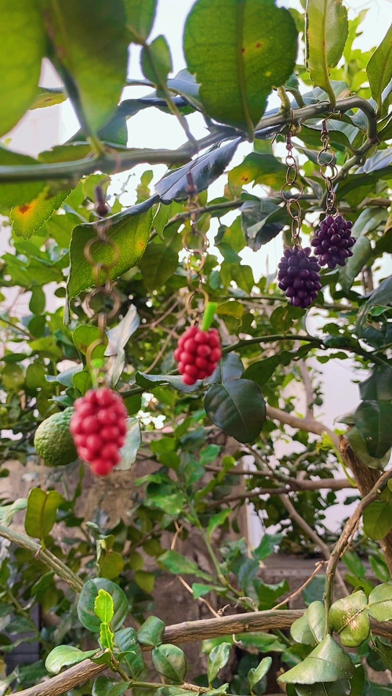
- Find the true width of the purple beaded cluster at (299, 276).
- Probably around 2 centimeters.
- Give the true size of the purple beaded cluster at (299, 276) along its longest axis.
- It comes to about 3 centimeters.
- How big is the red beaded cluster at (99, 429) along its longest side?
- Somewhere around 2 centimeters.
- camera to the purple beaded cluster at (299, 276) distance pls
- That's 33 centimeters.
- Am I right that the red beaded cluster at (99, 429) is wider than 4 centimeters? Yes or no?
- no
